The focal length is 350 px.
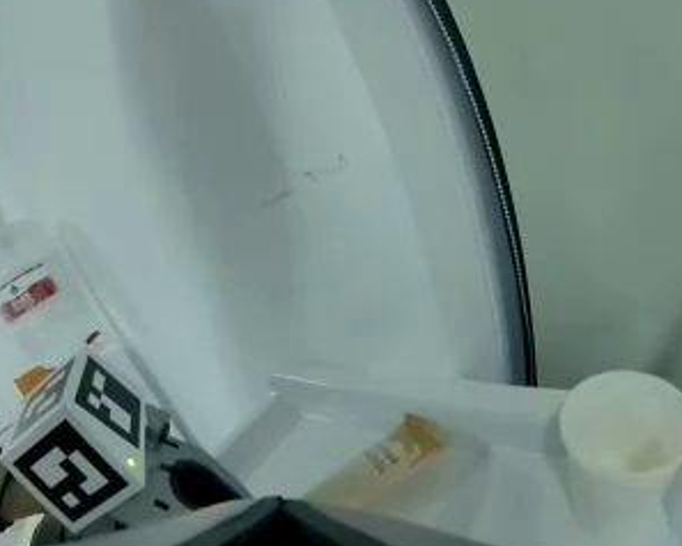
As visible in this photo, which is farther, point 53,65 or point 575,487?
point 53,65

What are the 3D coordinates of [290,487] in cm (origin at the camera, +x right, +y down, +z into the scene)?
(-4.6, 20.4, 28.8)

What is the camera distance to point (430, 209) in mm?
260

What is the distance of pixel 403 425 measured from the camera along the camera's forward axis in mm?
274

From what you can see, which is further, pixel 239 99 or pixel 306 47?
pixel 239 99

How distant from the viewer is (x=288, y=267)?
0.341 metres

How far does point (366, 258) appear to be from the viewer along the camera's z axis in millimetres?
280

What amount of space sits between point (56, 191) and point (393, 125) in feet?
3.007

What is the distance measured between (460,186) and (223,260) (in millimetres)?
270

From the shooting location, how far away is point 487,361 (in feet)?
1.074

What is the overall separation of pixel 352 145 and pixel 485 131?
16.4cm

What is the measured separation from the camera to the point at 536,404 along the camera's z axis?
218 millimetres

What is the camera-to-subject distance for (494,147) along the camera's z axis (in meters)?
0.329

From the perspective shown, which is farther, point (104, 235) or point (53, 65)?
point (104, 235)

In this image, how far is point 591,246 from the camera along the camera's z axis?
302mm

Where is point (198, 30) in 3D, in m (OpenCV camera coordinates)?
(-0.116, -0.215, 0.265)

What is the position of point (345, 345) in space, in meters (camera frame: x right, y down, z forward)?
(0.005, 0.072, 0.342)

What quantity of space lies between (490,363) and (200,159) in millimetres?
361

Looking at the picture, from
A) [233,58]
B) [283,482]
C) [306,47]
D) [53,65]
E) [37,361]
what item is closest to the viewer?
[306,47]

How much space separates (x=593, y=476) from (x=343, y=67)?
0.269 metres

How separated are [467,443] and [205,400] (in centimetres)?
64.9

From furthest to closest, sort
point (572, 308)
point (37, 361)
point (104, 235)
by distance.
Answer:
point (37, 361) → point (104, 235) → point (572, 308)

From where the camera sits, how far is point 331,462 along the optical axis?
303 mm
